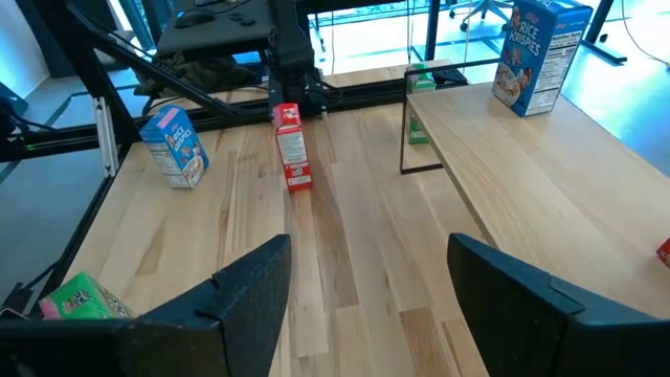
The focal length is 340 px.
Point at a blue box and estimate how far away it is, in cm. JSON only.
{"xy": [548, 21], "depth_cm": 35.2}
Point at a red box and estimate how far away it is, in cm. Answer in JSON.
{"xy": [287, 124], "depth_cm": 49.5}
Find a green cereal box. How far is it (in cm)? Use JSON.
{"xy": [80, 302], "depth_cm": 30.7}
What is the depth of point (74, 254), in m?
0.510
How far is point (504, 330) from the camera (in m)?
0.075
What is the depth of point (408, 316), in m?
0.402
